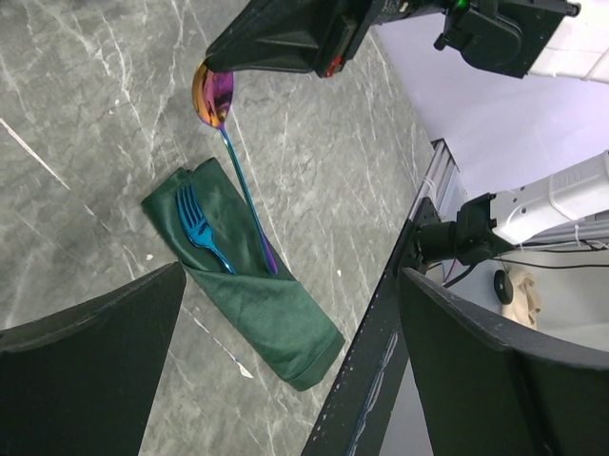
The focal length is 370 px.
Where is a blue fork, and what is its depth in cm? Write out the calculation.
Pixel: (197, 228)
Edge pixels: (189, 240), (211, 229)
Span in the image = √((211 − 189)² + (240 − 229)²) = 25 px
Real span ≈ 2.2 cm
Depth = focal length × real span / span in the image = 370 × 2.2 / 25 = 32.6 cm
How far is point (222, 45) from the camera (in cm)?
25.0
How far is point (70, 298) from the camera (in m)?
0.256
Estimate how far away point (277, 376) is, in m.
0.376
